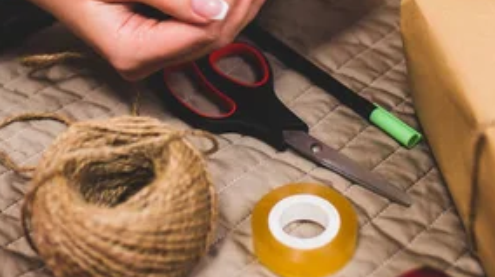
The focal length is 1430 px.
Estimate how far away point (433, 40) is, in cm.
86.0
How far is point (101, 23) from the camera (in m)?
0.890
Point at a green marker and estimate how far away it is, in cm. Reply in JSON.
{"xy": [337, 89], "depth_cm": 94.2}
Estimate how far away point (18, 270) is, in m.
0.850
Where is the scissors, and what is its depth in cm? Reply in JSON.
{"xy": [257, 112], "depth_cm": 92.3}
